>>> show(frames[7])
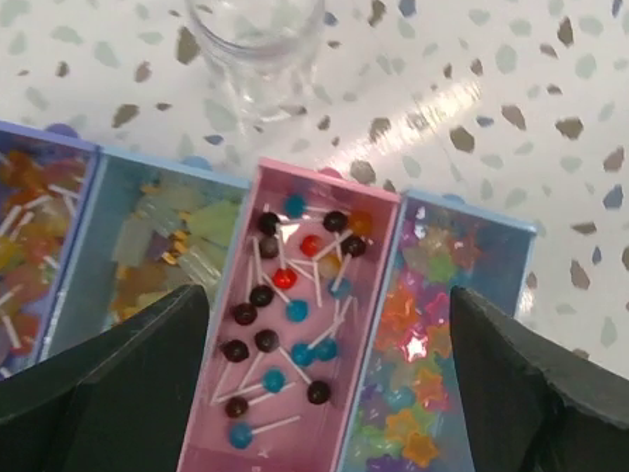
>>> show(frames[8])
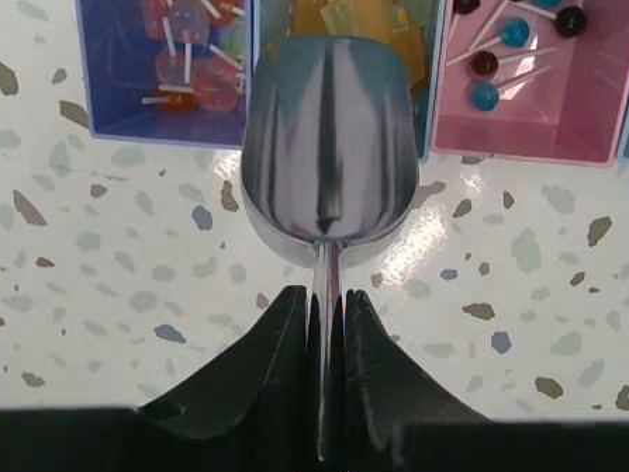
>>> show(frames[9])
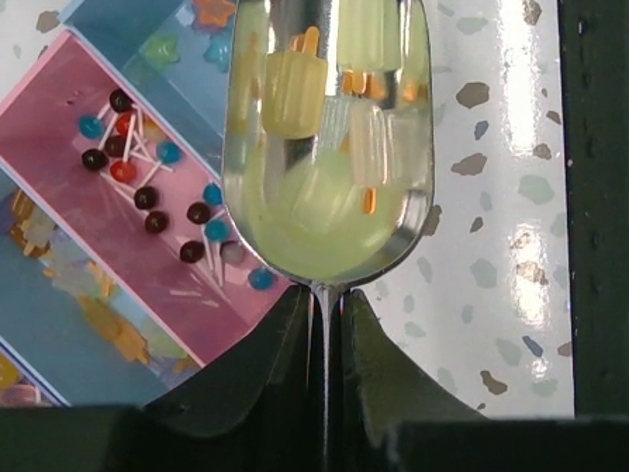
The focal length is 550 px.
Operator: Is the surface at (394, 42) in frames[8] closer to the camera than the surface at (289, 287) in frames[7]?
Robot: yes
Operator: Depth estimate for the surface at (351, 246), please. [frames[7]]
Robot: 33.6 cm
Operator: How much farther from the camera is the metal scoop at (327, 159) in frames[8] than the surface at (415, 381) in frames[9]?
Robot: 4.3 cm
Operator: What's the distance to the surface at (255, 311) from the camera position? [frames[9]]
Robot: 34.5 cm
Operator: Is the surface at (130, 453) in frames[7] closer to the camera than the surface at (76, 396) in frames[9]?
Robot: yes
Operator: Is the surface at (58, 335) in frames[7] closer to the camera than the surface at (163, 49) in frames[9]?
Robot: yes
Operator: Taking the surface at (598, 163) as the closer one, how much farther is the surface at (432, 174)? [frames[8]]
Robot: 8.7 cm
